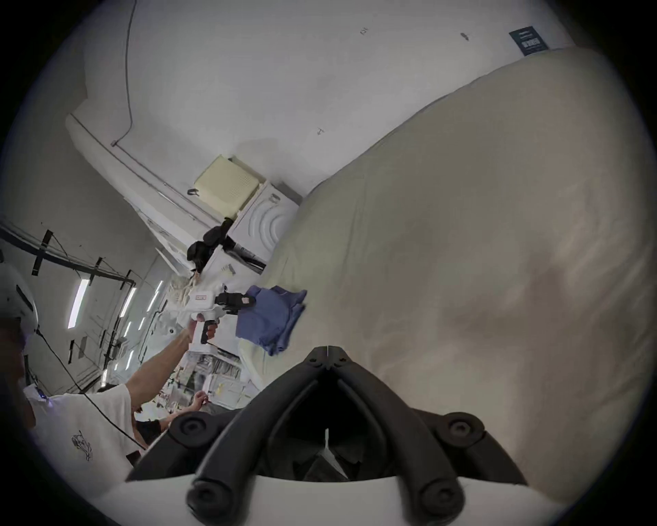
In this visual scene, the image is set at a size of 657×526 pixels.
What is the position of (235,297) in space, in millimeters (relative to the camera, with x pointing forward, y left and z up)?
(556, 289, -105)

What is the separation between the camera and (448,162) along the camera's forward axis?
1.035 ft

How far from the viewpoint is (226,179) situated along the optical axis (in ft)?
4.368

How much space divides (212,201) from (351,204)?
1312mm

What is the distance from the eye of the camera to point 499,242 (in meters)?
0.170

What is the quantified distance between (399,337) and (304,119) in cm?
122.2

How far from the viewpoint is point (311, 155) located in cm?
119.1

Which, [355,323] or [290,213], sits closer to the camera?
[355,323]

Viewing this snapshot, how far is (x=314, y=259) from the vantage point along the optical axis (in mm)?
584

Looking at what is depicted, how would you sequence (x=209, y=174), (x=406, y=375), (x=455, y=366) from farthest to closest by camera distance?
(x=209, y=174)
(x=406, y=375)
(x=455, y=366)

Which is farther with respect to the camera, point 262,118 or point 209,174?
point 209,174

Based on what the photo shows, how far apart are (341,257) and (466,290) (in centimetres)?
30.5

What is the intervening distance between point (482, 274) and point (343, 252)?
0.325 meters

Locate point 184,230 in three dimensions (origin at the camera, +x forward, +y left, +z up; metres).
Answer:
(1.702, 1.551, 0.349)

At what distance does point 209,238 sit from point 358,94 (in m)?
1.255

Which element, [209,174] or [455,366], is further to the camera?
[209,174]

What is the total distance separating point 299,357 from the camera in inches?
14.52

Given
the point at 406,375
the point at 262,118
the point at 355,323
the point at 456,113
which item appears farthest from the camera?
the point at 262,118

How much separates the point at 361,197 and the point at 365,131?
0.618 metres

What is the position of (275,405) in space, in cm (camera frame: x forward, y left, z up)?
(5.6, 1.9, -5.1)

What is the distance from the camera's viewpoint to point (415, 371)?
178 millimetres

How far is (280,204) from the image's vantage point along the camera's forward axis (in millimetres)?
1427

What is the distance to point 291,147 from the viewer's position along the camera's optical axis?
3.872ft
